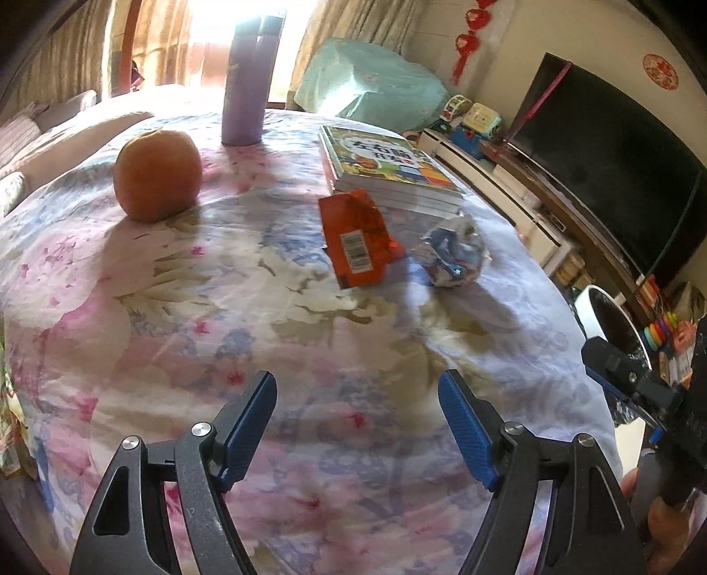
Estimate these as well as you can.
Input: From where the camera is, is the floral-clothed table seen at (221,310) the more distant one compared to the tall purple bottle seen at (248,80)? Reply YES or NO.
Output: NO.
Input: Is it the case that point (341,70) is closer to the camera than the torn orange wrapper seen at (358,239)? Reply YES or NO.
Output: NO.
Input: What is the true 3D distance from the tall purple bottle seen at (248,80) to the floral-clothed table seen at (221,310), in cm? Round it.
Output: ~28 centimetres
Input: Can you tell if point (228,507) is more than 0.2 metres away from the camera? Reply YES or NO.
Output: NO.
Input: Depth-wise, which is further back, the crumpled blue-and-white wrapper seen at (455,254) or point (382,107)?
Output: Farther: point (382,107)
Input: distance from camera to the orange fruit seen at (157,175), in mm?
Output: 163 millimetres, roughly.
